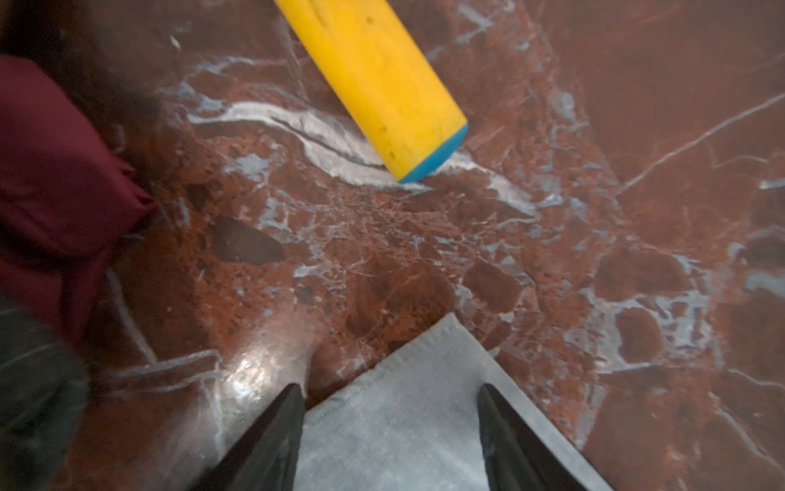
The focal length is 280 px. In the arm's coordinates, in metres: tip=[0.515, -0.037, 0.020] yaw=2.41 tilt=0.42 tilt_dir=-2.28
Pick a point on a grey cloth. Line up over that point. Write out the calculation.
Grey cloth: pixel (391, 435)
Where the gripper would land: (388, 396)
Error right in the picture ≈ 0.001 m
Error up in the picture ≈ -0.014 m
Picture right, in the arm's axes = (cos(yaw), sin(yaw)) = (cos(2.41), sin(2.41)) = (-0.744, 0.668)
Picture up, in the arm's axes = (-sin(yaw), cos(yaw)) = (-0.668, -0.744)
Move = error right × picture right + error up × picture up = 0.001 × (-0.744, 0.668) + (-0.014) × (-0.668, -0.744) = (0.009, 0.011) m
Target = tip + move = (0.515, -0.037) + (0.009, 0.011) = (0.524, -0.026) m
Distance to move = √(0.009² + 0.011²) = 0.014 m
Lined up already (within 0.02 m)? 0.014 < 0.02, so yes
